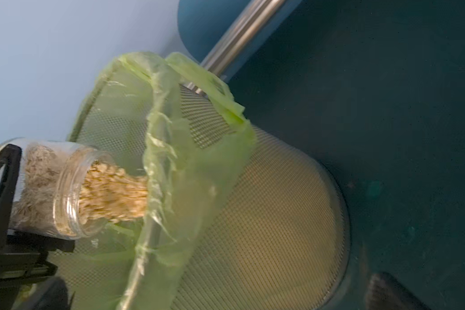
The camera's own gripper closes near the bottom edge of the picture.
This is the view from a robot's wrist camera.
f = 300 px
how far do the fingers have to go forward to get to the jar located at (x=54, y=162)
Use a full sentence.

Counting only the direction the gripper points, the jar located at (x=54, y=162) is ahead of the jaw tips by 0.167 meters.

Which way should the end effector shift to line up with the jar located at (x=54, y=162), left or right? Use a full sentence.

The jar located at (x=54, y=162) is positioned to the gripper's left.

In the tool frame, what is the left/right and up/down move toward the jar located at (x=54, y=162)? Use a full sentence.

In the gripper's own frame, pointing the fingers straight at the jar located at (x=54, y=162) calls for a shift of 0.142 meters left and 0.063 meters down.

